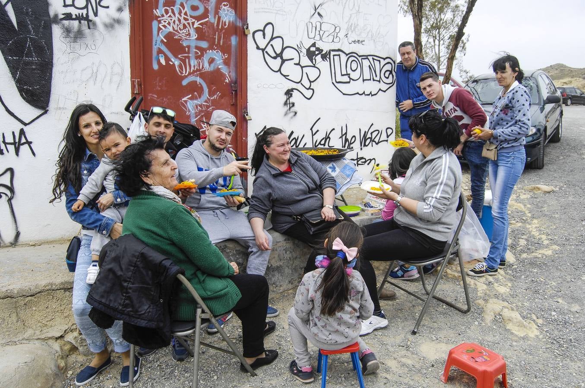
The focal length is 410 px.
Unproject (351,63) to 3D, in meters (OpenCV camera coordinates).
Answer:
(0.86, -1.90, 6.04)

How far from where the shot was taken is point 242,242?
142 inches

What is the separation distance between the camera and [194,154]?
3.64m

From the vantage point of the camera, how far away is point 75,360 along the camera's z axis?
3.21 metres

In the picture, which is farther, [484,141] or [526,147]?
[526,147]

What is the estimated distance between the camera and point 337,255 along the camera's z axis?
2.38 meters

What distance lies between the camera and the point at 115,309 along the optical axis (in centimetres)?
225

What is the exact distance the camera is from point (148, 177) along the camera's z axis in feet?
7.89

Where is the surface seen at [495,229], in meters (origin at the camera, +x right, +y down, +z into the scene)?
(2.14, 0.37, 4.36)

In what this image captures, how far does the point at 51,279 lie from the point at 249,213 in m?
1.65

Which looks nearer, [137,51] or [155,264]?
[155,264]

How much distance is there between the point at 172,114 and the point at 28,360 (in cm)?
217

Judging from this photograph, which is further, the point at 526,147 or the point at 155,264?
the point at 526,147

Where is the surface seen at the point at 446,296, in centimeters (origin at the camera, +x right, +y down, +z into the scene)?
(148, 99, 400)

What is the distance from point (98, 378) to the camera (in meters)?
2.98

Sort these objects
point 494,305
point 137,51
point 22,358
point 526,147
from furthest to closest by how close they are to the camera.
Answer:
point 526,147 > point 137,51 > point 494,305 > point 22,358

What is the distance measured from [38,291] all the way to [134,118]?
1707 millimetres

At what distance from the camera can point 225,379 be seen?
9.48ft

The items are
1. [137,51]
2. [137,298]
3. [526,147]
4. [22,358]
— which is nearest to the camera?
[137,298]

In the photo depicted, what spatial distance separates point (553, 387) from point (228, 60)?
4.48 metres

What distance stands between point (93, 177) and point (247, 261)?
57.3 inches

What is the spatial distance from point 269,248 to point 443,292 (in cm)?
183

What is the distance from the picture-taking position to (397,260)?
3439 millimetres
